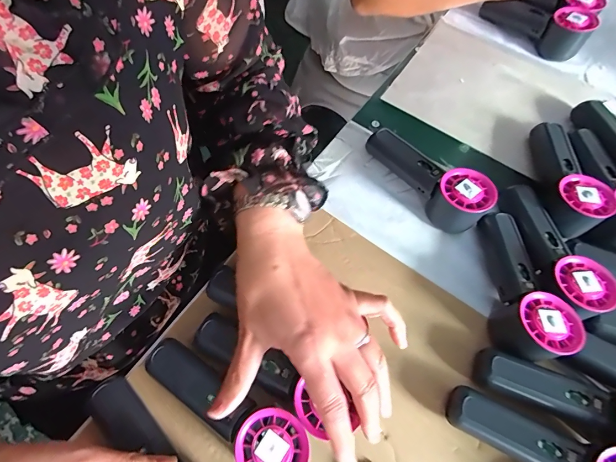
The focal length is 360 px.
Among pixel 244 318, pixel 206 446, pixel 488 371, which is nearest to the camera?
pixel 244 318

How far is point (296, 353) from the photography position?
10.01 inches

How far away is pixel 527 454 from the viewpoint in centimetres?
32.5

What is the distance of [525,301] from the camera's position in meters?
0.363

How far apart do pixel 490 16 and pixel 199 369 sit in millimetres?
695

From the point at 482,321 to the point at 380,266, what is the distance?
117 millimetres

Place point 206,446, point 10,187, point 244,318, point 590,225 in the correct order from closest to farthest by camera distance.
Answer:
point 10,187
point 244,318
point 206,446
point 590,225

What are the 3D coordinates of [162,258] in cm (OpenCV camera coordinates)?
(-12.0, 2.3, 28.1)

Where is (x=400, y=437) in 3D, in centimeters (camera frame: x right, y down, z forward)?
(8.4, 19.1, 34.2)

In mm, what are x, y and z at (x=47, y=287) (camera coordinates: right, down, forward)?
(-135, 29, 171)

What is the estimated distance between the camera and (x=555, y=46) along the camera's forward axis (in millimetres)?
590

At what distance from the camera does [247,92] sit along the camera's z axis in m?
0.307

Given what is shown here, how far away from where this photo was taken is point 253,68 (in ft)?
1.049

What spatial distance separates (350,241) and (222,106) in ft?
0.669

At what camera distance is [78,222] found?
6.80 inches

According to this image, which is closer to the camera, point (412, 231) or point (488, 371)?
point (488, 371)

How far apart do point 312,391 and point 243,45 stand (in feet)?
0.920

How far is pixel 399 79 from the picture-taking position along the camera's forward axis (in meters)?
0.544

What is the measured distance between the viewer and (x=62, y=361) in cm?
23.7

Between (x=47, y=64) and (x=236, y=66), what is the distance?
0.186m

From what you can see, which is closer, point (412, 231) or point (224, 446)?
point (224, 446)

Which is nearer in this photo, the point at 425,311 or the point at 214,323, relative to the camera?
the point at 214,323

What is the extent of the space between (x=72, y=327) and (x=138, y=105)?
6.08 inches
